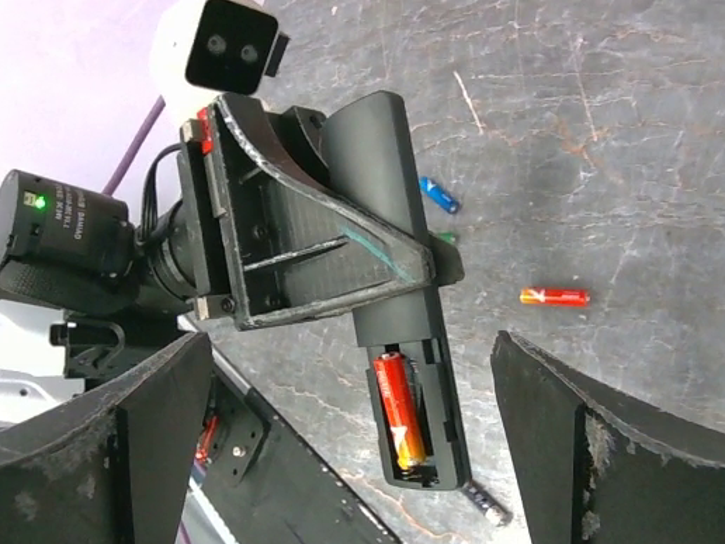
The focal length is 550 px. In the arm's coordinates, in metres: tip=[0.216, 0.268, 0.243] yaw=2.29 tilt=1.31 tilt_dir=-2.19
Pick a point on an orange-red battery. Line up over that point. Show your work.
Orange-red battery: at (389, 366)
Going straight down, the gripper lands at: (612, 406)
Offset right in the image ≈ -0.024 m
Offset up in the image ≈ 0.004 m
Image right, in the arm's axes = (cos(yaw), sin(yaw)) = (cos(2.29), sin(2.29)) = (-0.659, 0.752)
Image up, in the arm's axes = (-sin(yaw), cos(yaw)) = (-0.752, -0.659)
Move = offset right × image right + offset up × image up = -0.024 × (-0.659, 0.752) + 0.004 × (-0.752, -0.659) = (0.013, -0.021) m
Goal = tip + move = (0.216, 0.268) + (0.013, -0.021) = (0.229, 0.247) m
Distance to move = √(0.013² + (-0.021)²) = 0.025 m
Lined up to begin with (within 0.02 m)? 0.025 ≥ 0.02, so no
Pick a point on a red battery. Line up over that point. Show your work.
Red battery: at (533, 295)
Going straight down, the gripper lands at: (612, 406)
Offset right in the image ≈ -0.036 m
Offset up in the image ≈ 0.073 m
Image right, in the arm's axes = (cos(yaw), sin(yaw)) = (cos(2.29), sin(2.29)) = (-0.659, 0.752)
Image up, in the arm's axes = (-sin(yaw), cos(yaw)) = (-0.752, -0.659)
Move = offset right × image right + offset up × image up = -0.036 × (-0.659, 0.752) + 0.073 × (-0.752, -0.659) = (-0.031, -0.075) m
Goal = tip + move = (0.216, 0.268) + (-0.031, -0.075) = (0.185, 0.193) m
Distance to move = √((-0.031)² + (-0.075)²) = 0.081 m
Lined up to begin with (within 0.02 m)? 0.081 ≥ 0.02, so no
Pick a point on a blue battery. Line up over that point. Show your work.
Blue battery: at (433, 190)
Going straight down, the gripper lands at: (612, 406)
Offset right in the image ≈ -0.103 m
Offset up in the image ≈ 0.171 m
Image right, in the arm's axes = (cos(yaw), sin(yaw)) = (cos(2.29), sin(2.29)) = (-0.659, 0.752)
Image up, in the arm's axes = (-sin(yaw), cos(yaw)) = (-0.752, -0.659)
Move = offset right × image right + offset up × image up = -0.103 × (-0.659, 0.752) + 0.171 × (-0.752, -0.659) = (-0.061, -0.190) m
Goal = tip + move = (0.216, 0.268) + (-0.061, -0.190) = (0.155, 0.078) m
Distance to move = √((-0.061)² + (-0.190)²) = 0.200 m
Lined up to begin with (within 0.02 m)? 0.200 ≥ 0.02, so no
